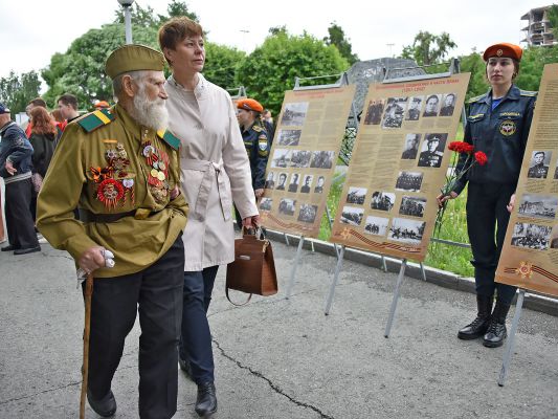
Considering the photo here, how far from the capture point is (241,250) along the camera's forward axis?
3331 millimetres

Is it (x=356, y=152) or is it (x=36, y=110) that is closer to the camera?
(x=356, y=152)

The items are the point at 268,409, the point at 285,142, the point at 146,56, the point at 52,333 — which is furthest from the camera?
the point at 285,142

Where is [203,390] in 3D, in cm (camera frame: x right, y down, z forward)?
(-41, 99, 294)

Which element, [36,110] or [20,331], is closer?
[20,331]

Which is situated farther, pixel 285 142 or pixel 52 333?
pixel 285 142

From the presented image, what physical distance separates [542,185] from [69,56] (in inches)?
1448

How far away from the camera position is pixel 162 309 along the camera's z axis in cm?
251

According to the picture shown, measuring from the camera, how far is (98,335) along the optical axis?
95.3 inches

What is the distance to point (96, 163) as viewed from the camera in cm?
223

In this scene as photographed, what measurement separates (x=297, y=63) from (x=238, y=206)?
10.1 m

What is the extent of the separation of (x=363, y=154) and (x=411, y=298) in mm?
1447

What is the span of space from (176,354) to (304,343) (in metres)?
1.51

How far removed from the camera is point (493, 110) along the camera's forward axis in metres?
3.77

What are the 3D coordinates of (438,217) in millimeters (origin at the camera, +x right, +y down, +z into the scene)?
(1488, 73, 5019)

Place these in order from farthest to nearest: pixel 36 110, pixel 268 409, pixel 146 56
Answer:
pixel 36 110, pixel 268 409, pixel 146 56

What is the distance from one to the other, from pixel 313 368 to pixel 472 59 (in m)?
19.7

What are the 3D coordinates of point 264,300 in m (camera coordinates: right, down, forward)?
(-0.13, 0.83, 4.90)

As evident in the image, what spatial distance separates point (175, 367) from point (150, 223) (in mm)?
717

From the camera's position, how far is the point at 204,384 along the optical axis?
2950 millimetres

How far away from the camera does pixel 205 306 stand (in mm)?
3165

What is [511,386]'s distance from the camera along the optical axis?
3201 millimetres

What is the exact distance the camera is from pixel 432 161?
13.0 ft
